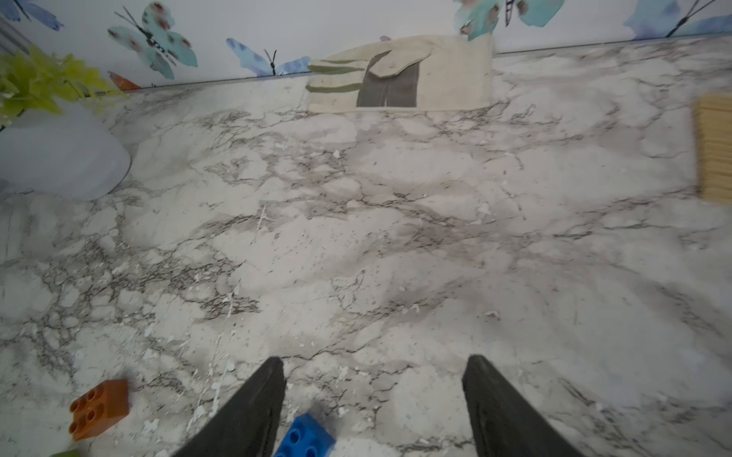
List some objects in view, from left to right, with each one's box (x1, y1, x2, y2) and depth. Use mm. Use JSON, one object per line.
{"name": "orange toy brick", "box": [69, 379, 129, 441], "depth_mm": 223}
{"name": "beige cloth", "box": [308, 34, 493, 113], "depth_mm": 321}

